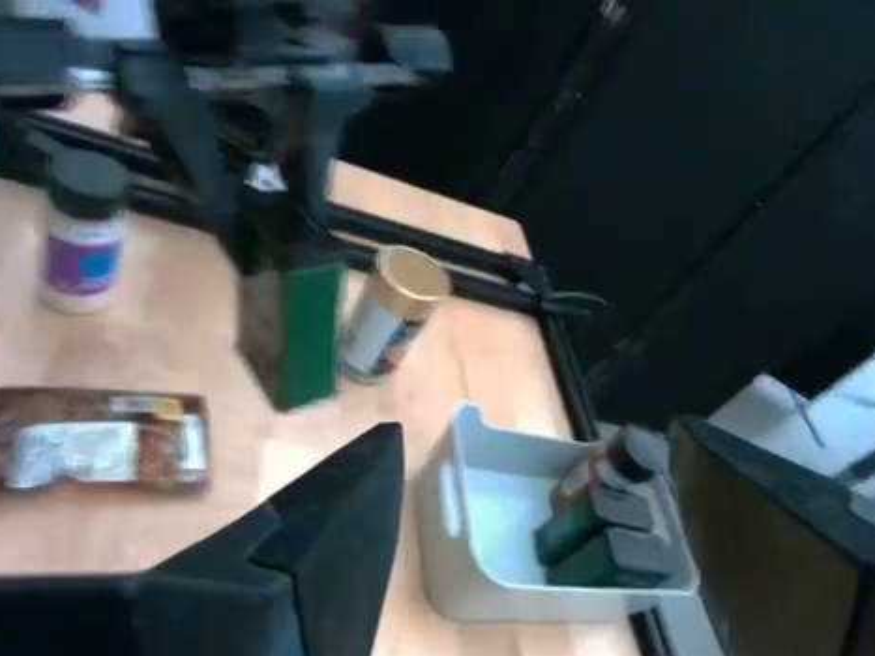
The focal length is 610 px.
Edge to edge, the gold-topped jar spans 5.5cm.
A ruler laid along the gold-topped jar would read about 11.5cm.
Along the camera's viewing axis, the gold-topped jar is 45.5cm out.
